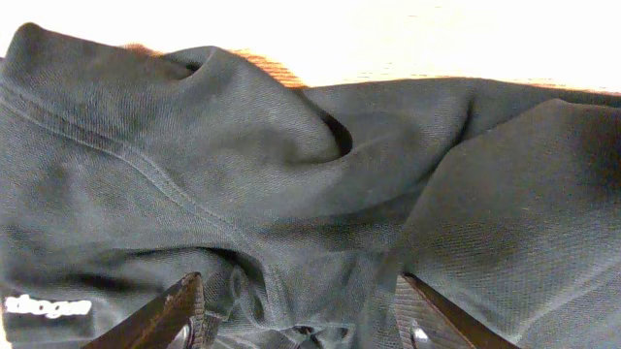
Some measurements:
[request] Looking down from my wrist, is the garment at (186, 169) off to my left? (yes/no)
[reply] Yes
[request] Along the approach axis only, how far from the fingertips to the garment at (186, 169) (inches)?
[reply] About 2.2 inches
